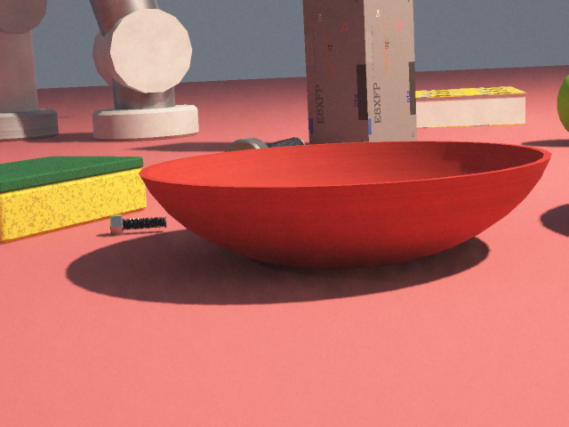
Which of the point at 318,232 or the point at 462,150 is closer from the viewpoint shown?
the point at 318,232

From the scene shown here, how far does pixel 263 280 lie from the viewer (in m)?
0.349

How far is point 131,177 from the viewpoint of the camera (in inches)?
20.82

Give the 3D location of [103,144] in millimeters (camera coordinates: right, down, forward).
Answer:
(-201, -76, 1063)

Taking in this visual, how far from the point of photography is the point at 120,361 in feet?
0.854

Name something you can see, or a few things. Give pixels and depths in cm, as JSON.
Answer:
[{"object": "book", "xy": [470, 107], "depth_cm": 105.0}, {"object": "bowl", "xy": [346, 210], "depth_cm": 31.7}]

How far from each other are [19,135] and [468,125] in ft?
1.804

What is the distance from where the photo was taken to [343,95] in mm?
838

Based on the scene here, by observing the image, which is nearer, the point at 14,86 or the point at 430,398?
the point at 430,398

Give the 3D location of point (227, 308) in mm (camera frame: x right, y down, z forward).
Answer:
(-19, 31, 312)

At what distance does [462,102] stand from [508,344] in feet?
2.688

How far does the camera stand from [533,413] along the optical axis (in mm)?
208

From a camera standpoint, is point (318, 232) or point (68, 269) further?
point (68, 269)

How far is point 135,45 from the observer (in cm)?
107.1

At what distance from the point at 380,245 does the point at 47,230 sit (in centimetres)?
20.7

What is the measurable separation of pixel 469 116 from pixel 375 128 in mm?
257

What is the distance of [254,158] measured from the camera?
46.1 cm

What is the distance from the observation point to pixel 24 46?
1208 mm
